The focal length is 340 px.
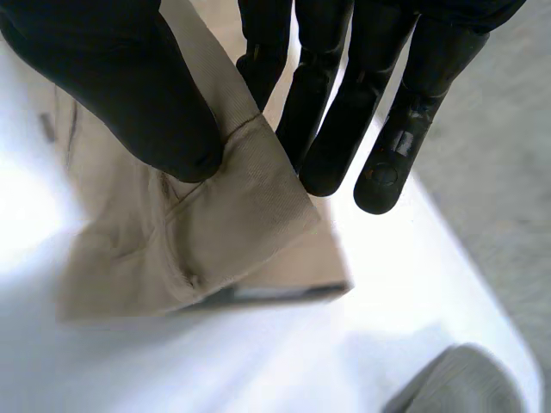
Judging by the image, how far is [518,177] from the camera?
532 mm

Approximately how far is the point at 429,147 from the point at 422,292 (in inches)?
11.28

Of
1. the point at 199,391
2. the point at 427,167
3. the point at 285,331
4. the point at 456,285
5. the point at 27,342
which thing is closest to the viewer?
the point at 27,342

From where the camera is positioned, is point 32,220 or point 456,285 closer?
point 32,220

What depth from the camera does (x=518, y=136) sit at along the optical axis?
20.46 inches

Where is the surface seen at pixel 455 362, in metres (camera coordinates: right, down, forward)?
(0.188, 0.164, 0.346)

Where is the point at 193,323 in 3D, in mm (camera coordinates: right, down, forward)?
(-54, 81, 230)

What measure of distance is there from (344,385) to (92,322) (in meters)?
0.207

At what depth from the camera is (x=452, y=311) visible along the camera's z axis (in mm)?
469

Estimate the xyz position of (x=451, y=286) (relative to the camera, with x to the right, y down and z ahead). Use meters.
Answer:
(0.269, 0.124, 0.506)

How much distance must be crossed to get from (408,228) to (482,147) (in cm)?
19.8

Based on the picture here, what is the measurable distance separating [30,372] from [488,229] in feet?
2.098

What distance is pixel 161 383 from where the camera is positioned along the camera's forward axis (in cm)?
20.0

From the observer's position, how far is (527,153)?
51.8cm

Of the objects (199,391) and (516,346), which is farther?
(516,346)

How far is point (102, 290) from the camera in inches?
7.81

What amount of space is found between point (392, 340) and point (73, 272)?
305mm

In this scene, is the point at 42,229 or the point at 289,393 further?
the point at 289,393

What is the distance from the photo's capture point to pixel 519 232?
549 mm

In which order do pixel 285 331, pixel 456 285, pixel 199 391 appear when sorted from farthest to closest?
pixel 456 285 → pixel 285 331 → pixel 199 391

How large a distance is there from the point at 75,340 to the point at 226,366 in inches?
3.78

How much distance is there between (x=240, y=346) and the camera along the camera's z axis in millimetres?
243

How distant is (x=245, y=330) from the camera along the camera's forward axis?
25.2 cm
